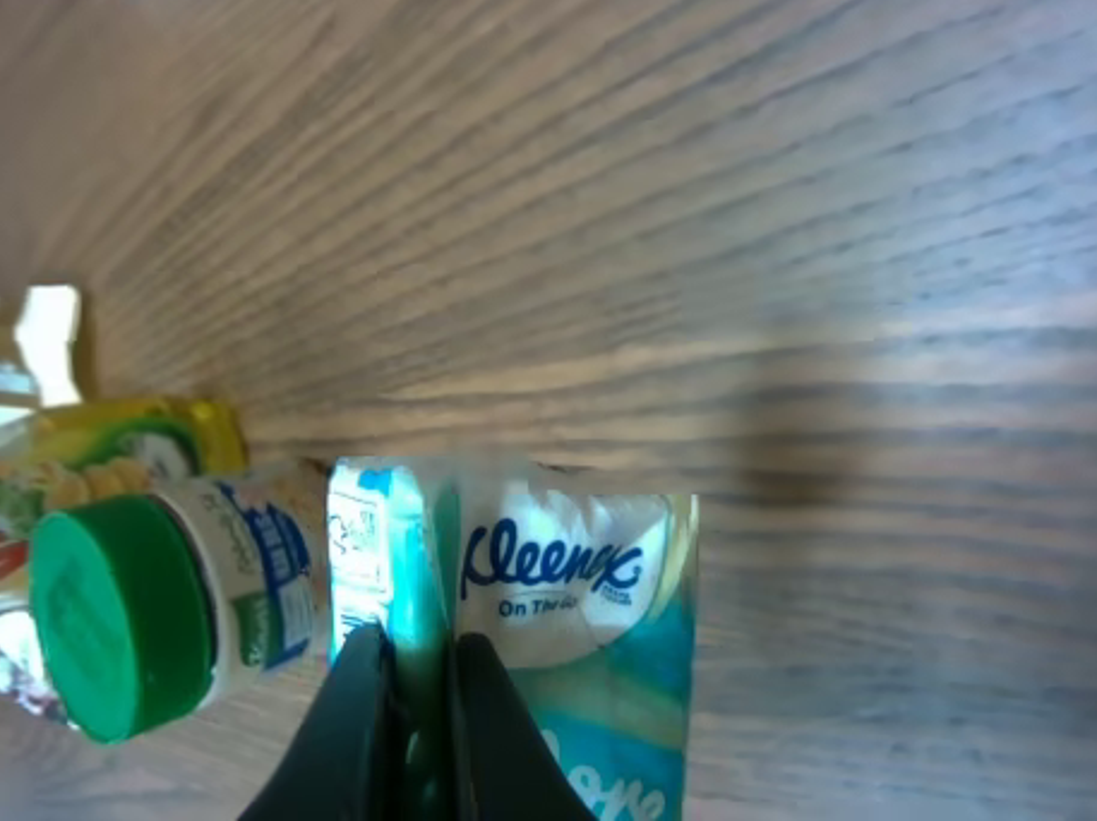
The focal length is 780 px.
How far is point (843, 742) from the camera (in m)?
0.159
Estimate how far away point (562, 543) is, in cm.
10.1
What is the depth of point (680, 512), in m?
0.109
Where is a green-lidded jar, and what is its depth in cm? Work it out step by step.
Pixel: (176, 570)
Edges: (163, 486), (220, 694)
Size in the image = √((220 - 163)² + (694 - 486)²) = 216 px
Physical size ≈ 6.1 cm
Depth = focal length · physical size / size in the image = 780 · 6.1 / 216 = 22.0 cm
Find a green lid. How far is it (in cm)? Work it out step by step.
Pixel: (118, 589)
Edges: (94, 502), (150, 725)
Size in the image = √((150 - 94)² + (725 - 502)²) = 230 px
Physical size ≈ 6.1 cm
Depth = focal length · physical size / size in the image = 780 · 6.1 / 230 = 20.7 cm
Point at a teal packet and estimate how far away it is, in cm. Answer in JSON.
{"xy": [486, 546], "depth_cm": 9.6}
